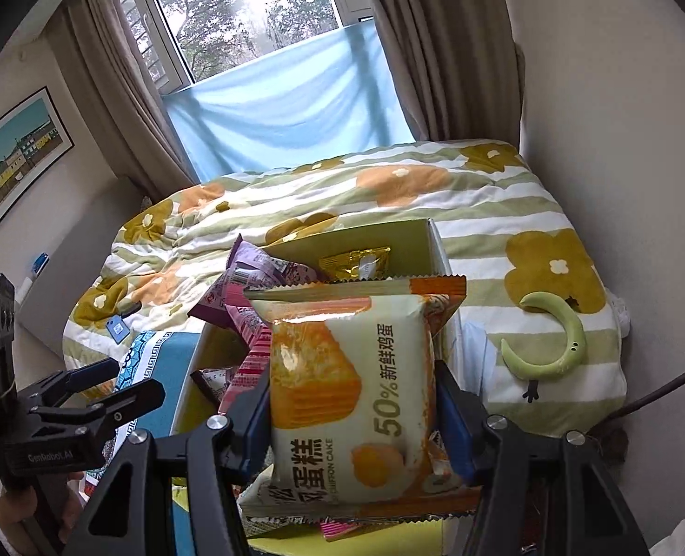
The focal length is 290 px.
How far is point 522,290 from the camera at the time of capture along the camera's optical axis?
49.6 cm

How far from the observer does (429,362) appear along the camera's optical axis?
0.288 ft

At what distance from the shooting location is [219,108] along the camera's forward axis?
1.189 meters

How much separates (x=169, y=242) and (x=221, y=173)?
59.3 centimetres

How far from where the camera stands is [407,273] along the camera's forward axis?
0.323 meters

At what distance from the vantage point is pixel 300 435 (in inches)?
3.04

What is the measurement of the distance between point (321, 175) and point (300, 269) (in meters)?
0.781

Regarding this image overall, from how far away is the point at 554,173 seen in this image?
76.1 centimetres

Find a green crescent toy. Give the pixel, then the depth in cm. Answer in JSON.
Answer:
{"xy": [575, 337], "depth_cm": 37.5}

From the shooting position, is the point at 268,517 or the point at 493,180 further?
the point at 493,180

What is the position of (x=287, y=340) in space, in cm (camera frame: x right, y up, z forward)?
(-1.8, -2.1, 9.2)

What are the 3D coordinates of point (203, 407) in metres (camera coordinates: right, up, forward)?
(-0.138, -0.124, 0.235)

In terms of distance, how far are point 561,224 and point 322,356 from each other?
0.734m

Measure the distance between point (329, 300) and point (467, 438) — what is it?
71 millimetres

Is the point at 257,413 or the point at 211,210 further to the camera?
the point at 211,210

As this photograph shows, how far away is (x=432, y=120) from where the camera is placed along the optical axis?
103.4 cm

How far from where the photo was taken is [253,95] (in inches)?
45.33

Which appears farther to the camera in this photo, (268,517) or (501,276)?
(501,276)
